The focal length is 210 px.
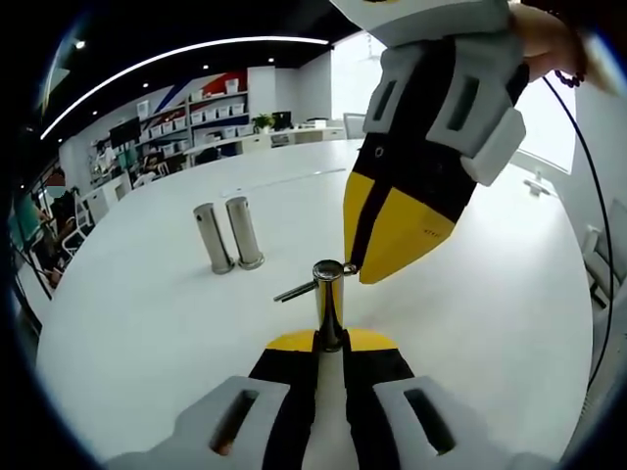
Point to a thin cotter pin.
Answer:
(293, 292)

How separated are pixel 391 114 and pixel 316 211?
215 millimetres

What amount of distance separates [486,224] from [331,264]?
292 mm

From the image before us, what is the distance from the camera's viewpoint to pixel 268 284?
17.0 cm

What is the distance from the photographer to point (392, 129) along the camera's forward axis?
7.9 centimetres

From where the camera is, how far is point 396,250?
0.077 meters

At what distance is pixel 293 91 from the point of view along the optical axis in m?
4.790

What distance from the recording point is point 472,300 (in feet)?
0.457

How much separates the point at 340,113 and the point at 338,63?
1.226m

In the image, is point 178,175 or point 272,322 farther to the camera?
point 178,175

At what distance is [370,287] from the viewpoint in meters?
0.164

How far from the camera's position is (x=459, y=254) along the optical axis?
0.636ft

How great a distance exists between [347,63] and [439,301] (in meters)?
4.639

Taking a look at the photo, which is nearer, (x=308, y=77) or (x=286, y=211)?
(x=286, y=211)

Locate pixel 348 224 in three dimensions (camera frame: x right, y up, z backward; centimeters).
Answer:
(1.1, 0.6, -9.9)

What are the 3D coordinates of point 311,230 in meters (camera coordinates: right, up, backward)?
(-0.018, 0.009, -0.244)

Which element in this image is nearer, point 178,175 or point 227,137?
point 178,175

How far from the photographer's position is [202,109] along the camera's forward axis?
12.114 feet
